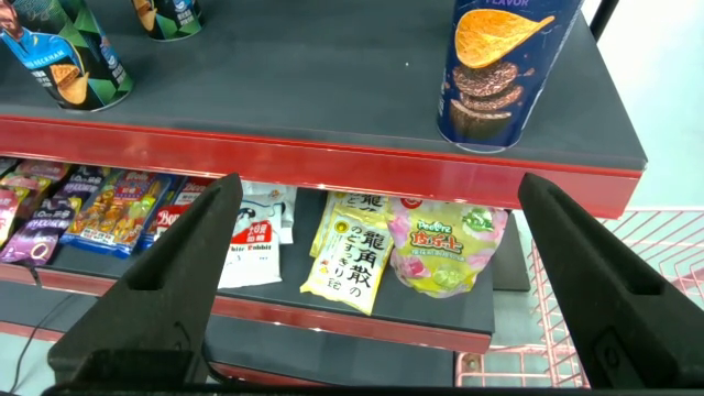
- larger camera distance the point at column 494, row 196 or the point at column 339, row 328: The point at column 339, row 328
- larger camera distance the point at column 356, row 342 or the point at column 219, row 151: The point at column 356, row 342
- larger camera distance the point at column 131, row 216 or the point at column 645, row 285: The point at column 131, row 216
- the point at column 131, row 216 distance from the point at column 356, row 342: 20 inches
- measured depth of the point at column 296, row 277: 25 inches
